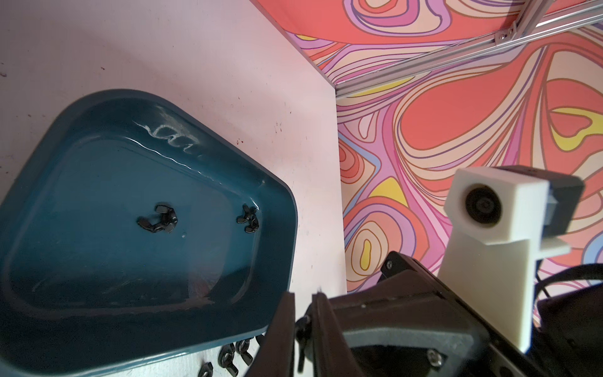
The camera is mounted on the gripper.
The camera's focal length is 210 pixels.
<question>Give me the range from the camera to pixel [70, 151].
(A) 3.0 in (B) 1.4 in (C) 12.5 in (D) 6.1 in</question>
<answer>D</answer>
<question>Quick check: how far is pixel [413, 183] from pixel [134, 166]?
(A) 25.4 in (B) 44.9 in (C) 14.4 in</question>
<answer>A</answer>
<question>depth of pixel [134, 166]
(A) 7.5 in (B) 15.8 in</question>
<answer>A</answer>
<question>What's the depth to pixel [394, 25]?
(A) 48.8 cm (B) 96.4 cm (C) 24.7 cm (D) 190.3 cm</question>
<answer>A</answer>
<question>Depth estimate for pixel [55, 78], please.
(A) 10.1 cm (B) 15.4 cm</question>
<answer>B</answer>
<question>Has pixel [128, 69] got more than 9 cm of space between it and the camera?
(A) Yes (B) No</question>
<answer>A</answer>
